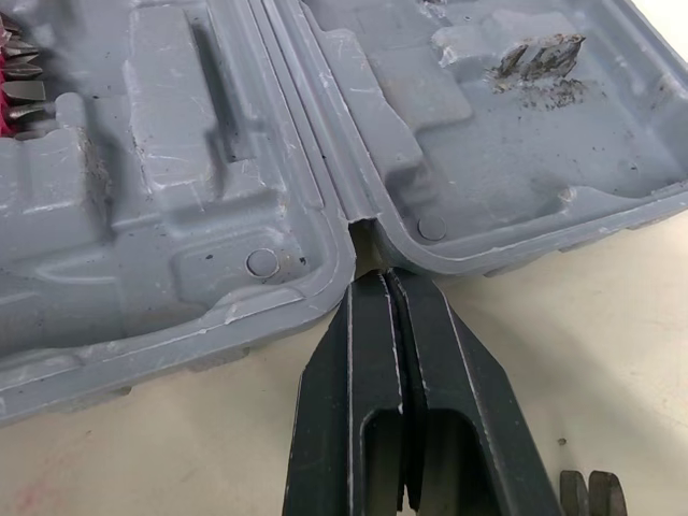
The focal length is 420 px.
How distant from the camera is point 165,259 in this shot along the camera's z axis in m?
0.105

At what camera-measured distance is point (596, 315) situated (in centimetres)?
11.7

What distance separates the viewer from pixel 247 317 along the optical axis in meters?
0.085

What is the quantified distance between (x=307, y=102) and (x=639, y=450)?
0.121 m

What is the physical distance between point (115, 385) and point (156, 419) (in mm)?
19

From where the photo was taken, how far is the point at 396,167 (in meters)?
0.107

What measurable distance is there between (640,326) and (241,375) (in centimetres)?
10.9

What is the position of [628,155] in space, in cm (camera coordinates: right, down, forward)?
(9.4, -3.4, 13.8)

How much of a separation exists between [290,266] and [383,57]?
0.078 meters

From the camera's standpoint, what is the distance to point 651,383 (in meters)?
0.112

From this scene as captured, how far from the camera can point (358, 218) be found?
0.309ft

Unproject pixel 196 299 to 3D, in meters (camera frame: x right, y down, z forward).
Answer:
(-0.035, 0.010, 0.100)

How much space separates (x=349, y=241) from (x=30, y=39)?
0.115 m

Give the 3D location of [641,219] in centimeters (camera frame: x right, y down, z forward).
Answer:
(8.1, -1.0, 11.4)

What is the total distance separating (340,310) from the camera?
0.078m

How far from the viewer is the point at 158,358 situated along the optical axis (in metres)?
0.080

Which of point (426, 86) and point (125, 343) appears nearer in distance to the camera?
point (125, 343)

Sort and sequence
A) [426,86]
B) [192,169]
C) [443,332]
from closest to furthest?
[443,332] → [192,169] → [426,86]

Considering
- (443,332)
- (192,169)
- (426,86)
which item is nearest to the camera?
(443,332)

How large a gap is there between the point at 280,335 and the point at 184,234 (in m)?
0.042

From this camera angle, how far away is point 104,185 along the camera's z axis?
0.107 m

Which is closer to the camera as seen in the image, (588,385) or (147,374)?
(147,374)

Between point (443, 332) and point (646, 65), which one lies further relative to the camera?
point (646, 65)
